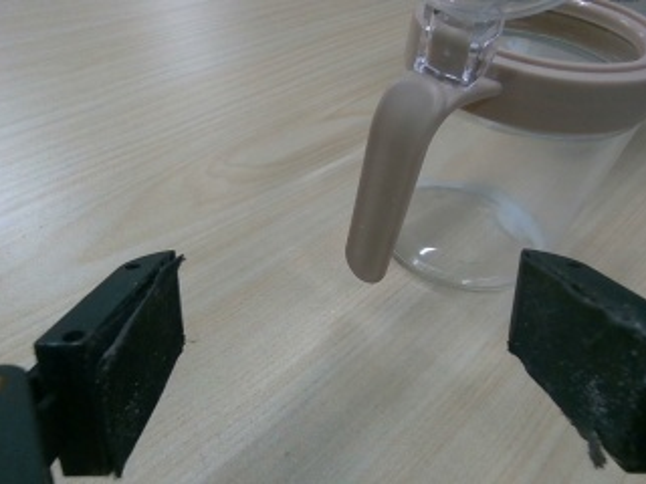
[INFO] pixel <517, 182> z-depth: 15 centimeters
[INFO] estimated 3D distance, pixel <293, 376> to pixel <358, 238>: 5 centimeters
[INFO] dist pixel <489, 418> to pixel <435, 424>: 2 centimeters
[INFO] pixel <435, 424> distance from lens: 14 centimeters
[INFO] pixel <212, 51> observed depth: 32 centimeters
[INFO] pixel <305, 414> camera distance: 14 centimeters
[INFO] lens-to-pixel <293, 376> distance: 15 centimeters
[INFO] pixel <358, 238> depth: 14 centimeters
